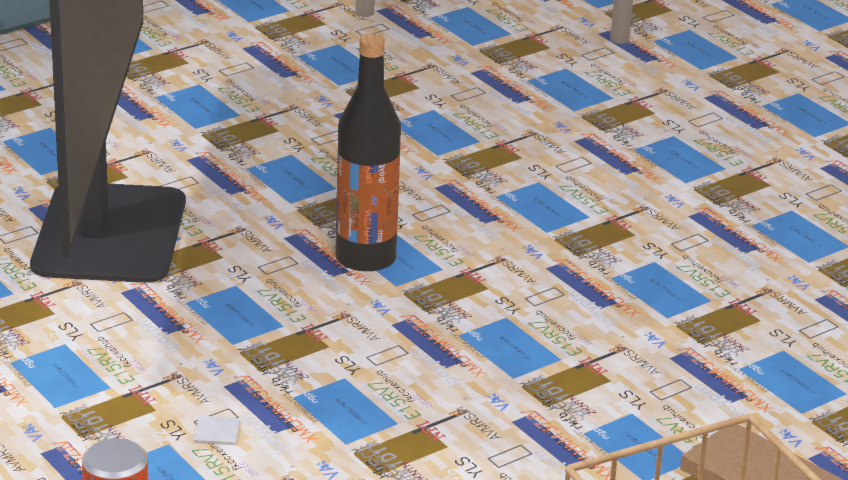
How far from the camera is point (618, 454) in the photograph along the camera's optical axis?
241.0cm

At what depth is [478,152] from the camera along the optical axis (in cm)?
325.8

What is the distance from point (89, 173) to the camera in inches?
111.27

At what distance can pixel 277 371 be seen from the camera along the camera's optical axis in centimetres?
280.2

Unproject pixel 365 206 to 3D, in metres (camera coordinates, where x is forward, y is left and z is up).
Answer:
(2.944, 0.071, 0.041)

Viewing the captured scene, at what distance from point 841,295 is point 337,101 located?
2.570 feet

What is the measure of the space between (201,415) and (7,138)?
690 mm

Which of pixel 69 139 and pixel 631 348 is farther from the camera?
pixel 631 348

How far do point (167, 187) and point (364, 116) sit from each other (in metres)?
0.361

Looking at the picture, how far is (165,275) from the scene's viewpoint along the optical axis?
2962 mm

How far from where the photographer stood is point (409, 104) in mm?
3367

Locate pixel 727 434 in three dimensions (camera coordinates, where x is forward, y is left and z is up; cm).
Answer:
(269.4, -33.7, -21.6)

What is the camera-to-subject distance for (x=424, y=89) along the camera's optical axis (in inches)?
134.11

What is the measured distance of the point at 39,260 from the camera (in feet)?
9.738

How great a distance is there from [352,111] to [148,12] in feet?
2.541

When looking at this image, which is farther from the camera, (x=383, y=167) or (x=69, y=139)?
(x=383, y=167)

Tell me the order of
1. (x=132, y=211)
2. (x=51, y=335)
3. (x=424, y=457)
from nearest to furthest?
(x=424, y=457) → (x=51, y=335) → (x=132, y=211)

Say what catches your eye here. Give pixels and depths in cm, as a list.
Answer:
- bottle [368, 168]: 291.6 cm
